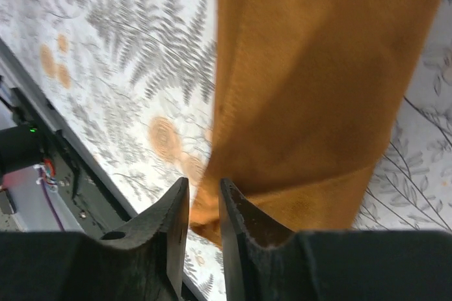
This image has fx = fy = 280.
Suppose you drive the end effector forward by 8.4 centimetres. Would you still come up short of the cloth at (320, 47)? Return a boolean. false
Check: the cloth at (320, 47) lies to the left of the end effector? Return a boolean. false
